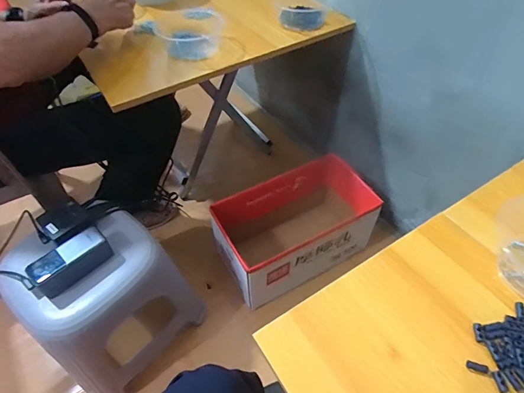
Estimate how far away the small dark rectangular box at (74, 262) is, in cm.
63.5
